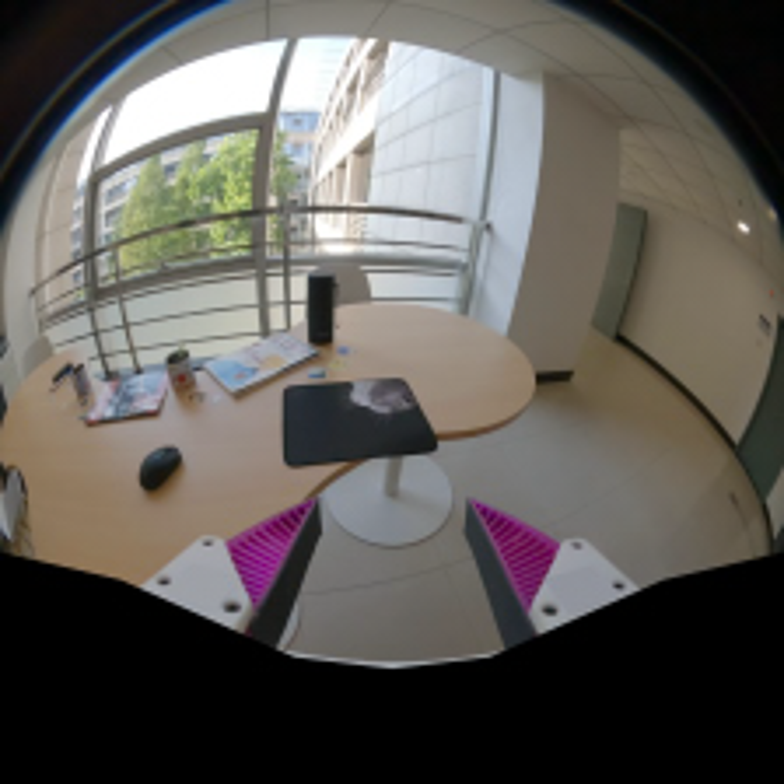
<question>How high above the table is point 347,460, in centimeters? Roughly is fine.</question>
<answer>0</answer>
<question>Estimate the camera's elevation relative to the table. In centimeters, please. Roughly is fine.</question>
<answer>42</answer>
